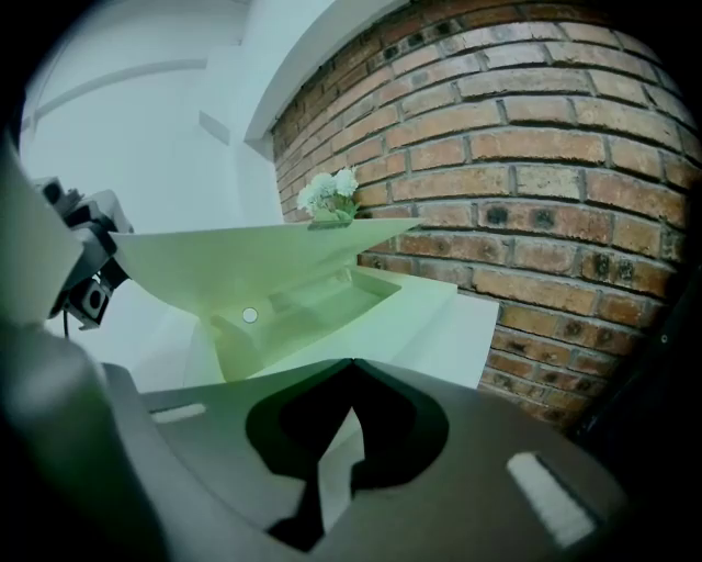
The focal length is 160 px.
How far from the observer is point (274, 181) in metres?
0.746

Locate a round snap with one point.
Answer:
(249,316)

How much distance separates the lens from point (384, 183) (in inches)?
13.64

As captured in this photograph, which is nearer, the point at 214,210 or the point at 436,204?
the point at 436,204

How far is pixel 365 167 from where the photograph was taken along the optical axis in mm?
364

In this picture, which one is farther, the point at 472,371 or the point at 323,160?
the point at 323,160

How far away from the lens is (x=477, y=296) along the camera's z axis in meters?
0.278

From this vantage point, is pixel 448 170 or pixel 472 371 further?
pixel 448 170

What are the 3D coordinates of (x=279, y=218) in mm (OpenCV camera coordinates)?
(-391, -323, 807)

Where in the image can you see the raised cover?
(242, 257)

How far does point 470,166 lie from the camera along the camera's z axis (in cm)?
21.3

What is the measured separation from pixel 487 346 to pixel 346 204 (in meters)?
0.407

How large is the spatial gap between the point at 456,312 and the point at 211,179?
1124mm

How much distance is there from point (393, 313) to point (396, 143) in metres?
0.350

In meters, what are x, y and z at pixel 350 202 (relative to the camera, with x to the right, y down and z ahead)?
(-0.007, -0.204, 0.413)

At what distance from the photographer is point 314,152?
477 millimetres

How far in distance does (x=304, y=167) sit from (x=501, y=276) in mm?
684

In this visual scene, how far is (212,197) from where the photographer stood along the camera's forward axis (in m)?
0.640

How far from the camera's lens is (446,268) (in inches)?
12.21

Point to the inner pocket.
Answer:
[318, 301]
